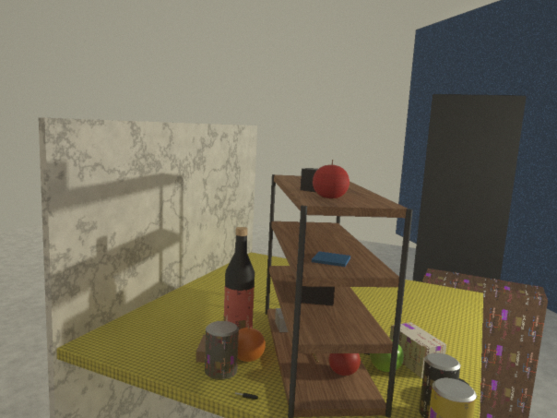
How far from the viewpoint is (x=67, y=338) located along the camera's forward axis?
1.154 m

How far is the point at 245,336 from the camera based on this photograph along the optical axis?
1.095 meters

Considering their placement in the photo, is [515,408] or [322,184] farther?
[515,408]

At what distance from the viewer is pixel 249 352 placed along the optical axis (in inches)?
42.67

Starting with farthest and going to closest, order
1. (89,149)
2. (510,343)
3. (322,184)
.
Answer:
(510,343) > (89,149) > (322,184)

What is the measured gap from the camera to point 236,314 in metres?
1.174

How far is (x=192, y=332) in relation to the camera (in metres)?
1.251

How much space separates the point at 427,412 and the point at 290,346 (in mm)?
365

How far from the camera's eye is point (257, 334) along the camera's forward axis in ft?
3.634

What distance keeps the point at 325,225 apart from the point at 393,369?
49.9 cm

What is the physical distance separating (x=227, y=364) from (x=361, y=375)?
11.95 inches

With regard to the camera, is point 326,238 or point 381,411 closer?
point 381,411

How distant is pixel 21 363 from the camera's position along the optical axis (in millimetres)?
2450

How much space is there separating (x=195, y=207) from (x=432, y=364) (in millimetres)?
964

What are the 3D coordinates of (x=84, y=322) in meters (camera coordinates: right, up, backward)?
(-0.504, -0.294, -1.199)

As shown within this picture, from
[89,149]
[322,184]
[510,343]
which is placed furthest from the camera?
[510,343]

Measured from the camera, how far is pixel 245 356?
1.087 metres

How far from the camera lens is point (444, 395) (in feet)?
2.718

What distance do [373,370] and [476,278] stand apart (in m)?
1.251

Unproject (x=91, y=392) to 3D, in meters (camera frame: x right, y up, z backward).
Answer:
(-0.507, -0.498, -1.255)

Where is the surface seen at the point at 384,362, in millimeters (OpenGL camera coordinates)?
(243, -352, -1079)

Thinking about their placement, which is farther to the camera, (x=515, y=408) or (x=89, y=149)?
(x=515, y=408)

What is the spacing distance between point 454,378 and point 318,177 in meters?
0.464
